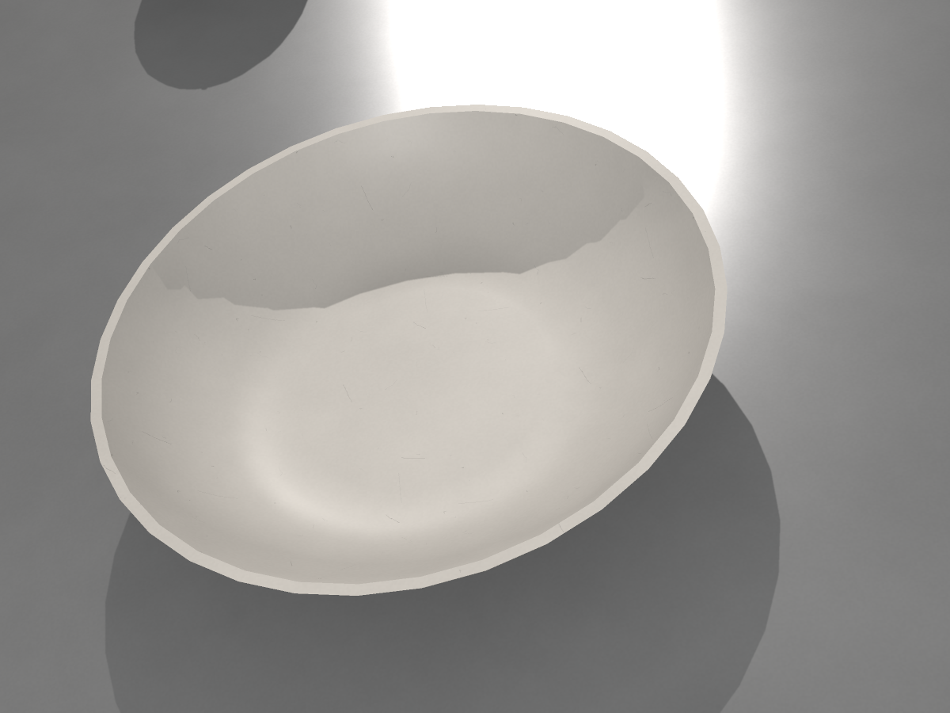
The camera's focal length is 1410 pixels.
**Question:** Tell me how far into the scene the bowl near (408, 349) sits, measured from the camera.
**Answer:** 39.8 centimeters.

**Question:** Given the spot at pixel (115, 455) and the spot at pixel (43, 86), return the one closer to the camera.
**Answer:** The spot at pixel (115, 455).

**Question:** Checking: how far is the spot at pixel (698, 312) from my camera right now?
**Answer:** 35.7 centimeters.

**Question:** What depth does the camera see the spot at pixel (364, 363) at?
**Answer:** 39.8 centimeters.

